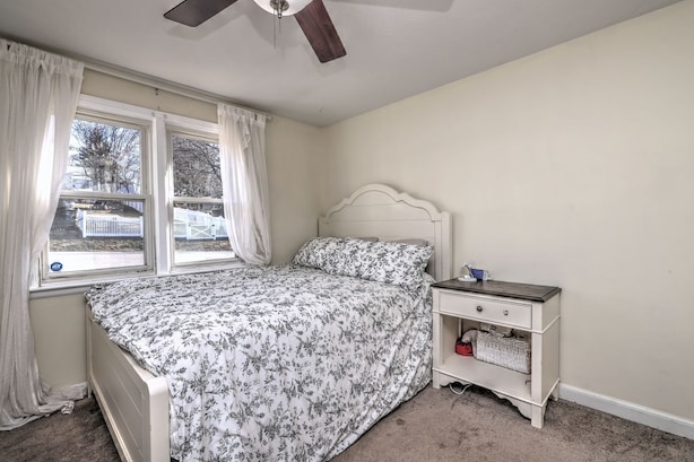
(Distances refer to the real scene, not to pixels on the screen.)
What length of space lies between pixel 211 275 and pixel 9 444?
1345 millimetres

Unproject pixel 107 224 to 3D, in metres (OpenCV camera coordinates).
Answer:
(-1.78, -0.05, 2.34)

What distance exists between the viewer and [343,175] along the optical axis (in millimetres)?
3432

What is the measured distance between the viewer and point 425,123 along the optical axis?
2.71m

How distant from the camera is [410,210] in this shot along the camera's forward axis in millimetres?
2722

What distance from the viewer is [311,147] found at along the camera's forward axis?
357 centimetres

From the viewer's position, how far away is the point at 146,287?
207 centimetres

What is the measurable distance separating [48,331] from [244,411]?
1733 millimetres

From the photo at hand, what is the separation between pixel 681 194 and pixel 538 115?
89cm

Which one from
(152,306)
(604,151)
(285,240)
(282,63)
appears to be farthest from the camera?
(285,240)

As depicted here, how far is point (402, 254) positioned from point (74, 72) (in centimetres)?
253

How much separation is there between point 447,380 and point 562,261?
1.09 metres

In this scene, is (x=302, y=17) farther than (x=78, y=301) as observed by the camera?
No

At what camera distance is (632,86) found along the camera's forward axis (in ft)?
5.78

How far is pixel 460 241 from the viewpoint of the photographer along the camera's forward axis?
2484 mm

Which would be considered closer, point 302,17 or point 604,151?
point 302,17

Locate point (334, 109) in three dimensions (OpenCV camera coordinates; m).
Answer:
(-0.12, -1.19, 3.05)

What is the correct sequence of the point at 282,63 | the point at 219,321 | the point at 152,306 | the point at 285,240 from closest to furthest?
the point at 219,321, the point at 152,306, the point at 282,63, the point at 285,240

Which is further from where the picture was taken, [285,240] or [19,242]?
[285,240]

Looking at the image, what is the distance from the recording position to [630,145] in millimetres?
1771

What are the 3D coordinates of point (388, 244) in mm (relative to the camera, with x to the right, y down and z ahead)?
(331, 109, 2483)

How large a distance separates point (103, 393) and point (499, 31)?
123 inches

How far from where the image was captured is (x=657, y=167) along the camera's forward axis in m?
1.69
